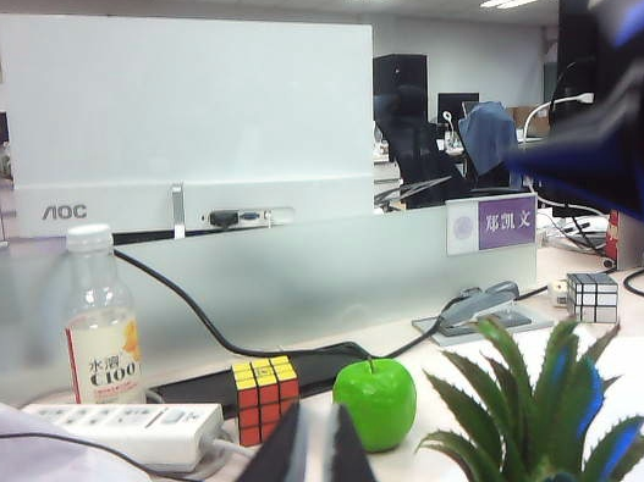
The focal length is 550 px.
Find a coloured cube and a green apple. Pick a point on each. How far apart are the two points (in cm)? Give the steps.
Coloured cube: at (268, 384), depth ≈ 51.6 cm
Green apple: at (376, 389), depth ≈ 48.9 cm
Difference across the image ≈ 10.1 cm
Depth difference = 51.6 − 48.9 = 2.7 cm
Distance = √(difference across the image² + depth difference²) = √(10.1² + 2.7²) = 10.5 cm
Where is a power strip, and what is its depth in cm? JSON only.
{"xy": [168, 438], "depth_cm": 46.3}
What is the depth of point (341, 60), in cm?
89.0
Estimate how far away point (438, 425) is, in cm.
54.1
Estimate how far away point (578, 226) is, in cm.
125.2
